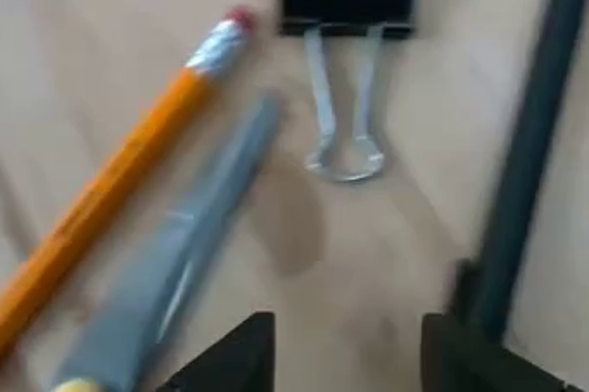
Q: Is the black pen at x=532, y=120 to the gripper's left or to its right?
A: Right.
Q: Does the orange pencil at x=71, y=225 appear on the right-hand side relative to the gripper? True or false?
A: False.
Q: How far is it, along the gripper's heading, from the fingertips to the orange pencil at x=71, y=225 in cm?
A: 1.6 cm.
Q: Find the gripper-frame vertical offset from the pointing axis to the orange pencil at x=71, y=225. Give it in cm.
A: 1.9 cm up.
Q: How much does the wrist need to advance for the fingertips to be even with the black pen at x=532, y=120 in cm?
A: 3.4 cm.
